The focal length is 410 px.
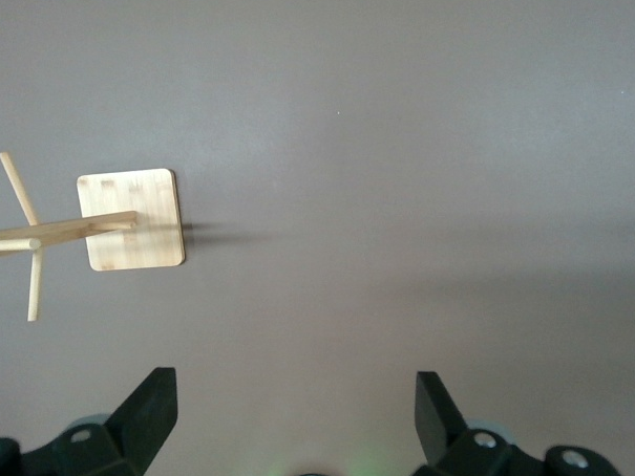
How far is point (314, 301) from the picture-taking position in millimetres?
681

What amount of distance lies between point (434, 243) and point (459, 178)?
111 mm

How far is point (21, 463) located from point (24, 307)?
0.748m

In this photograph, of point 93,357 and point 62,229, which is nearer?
point 62,229

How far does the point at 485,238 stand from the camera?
653 millimetres

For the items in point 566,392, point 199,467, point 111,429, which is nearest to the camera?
point 111,429

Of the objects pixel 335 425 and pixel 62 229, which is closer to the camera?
pixel 62 229

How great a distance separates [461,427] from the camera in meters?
0.113

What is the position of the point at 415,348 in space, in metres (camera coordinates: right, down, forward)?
(0.165, 0.187, 0.684)

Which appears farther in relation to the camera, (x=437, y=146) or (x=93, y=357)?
(x=93, y=357)

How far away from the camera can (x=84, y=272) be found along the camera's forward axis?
0.694 m

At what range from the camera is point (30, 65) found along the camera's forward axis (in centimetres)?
64.8

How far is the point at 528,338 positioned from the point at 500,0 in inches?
21.04

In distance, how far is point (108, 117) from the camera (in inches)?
25.75

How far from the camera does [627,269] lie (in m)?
0.651

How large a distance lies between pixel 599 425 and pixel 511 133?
524mm

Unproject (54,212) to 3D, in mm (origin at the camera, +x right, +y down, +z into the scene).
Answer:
(-441, -43, 681)

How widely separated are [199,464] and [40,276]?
1.562ft

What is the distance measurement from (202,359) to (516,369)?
54.0 cm

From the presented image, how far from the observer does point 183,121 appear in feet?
2.130

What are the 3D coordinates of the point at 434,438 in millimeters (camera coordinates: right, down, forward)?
(37, 63, 126)

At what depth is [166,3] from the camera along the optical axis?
62.5 cm

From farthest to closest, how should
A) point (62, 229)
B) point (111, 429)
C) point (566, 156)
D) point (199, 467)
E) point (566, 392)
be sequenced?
point (199, 467)
point (566, 392)
point (566, 156)
point (62, 229)
point (111, 429)
